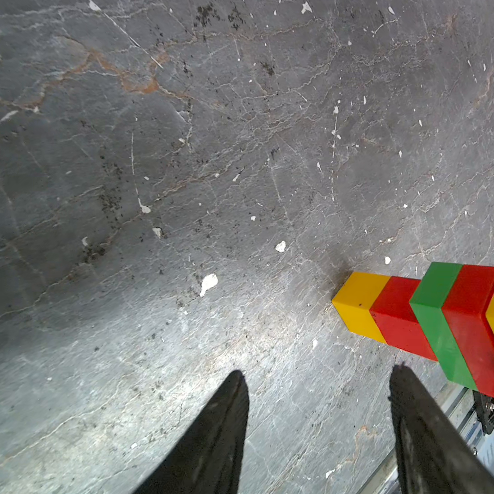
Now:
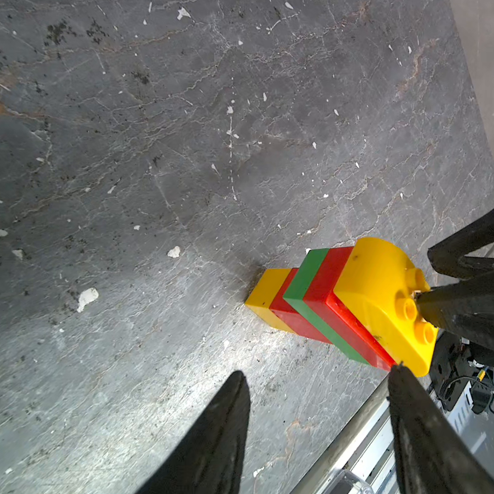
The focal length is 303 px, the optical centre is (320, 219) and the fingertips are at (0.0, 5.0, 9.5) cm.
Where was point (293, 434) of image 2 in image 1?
[360, 440]
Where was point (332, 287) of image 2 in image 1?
[483, 309]
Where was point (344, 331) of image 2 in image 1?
[475, 353]
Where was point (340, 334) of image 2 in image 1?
[463, 352]
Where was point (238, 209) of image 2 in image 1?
[335, 210]
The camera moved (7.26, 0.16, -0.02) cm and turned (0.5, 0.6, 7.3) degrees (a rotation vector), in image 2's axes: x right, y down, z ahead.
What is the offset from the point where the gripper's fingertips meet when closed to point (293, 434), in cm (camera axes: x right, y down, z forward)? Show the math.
Match in image 1: (360, 440)
Lens distortion: small
Without the rotation = (360, 440) rotated by (-0.5, -0.6, -7.3) degrees = (385, 437)
Disparity in x = 385 - 293 = 92 px
Pixels from centre = 385 - 320 = 65 px
Depth = (focal length × move right - pixels from centre × move ahead) / disparity = (303 × 7.26 - 65 × (-0.02)) / 92 = (2199.78 - (-1.3)) / 92 = 2201.08 / 92 = 23.9 cm
Right of the camera ≈ -2.1 cm
Down from the camera ≈ 16.0 cm
Offset = (right, down, depth) - fingertips = (-2.1, 16.0, 23.9) - (0.0, 5.0, 9.5) = (-2.1, 11.0, 14.4) cm
Would closing now pinch that exact spot? no
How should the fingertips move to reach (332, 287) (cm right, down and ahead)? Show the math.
Match in image 1: (483, 309)
Lens distortion: small
Without the rotation = (483, 309) rotated by (-0.5, -0.6, -7.3) degrees = (490, 290)
Disparity in x = 490 - 332 = 158 px
Pixels from centre = 490 - 320 = 170 px
Depth = (focal length × move right - pixels from centre × move ahead) / disparity = (303 × 7.26 - 170 × (-0.02)) / 158 = (2199.78 - (-3.4)) / 158 = 2203.18 / 158 = 13.9 cm
Right of the camera ≈ 0.6 cm
Down from the camera ≈ 2.9 cm
Offset = (right, down, depth) - fingertips = (0.6, 2.9, 13.9) - (0.0, 5.0, 9.5) = (0.6, -2.1, 4.4) cm
Would closing now pinch that exact spot? no
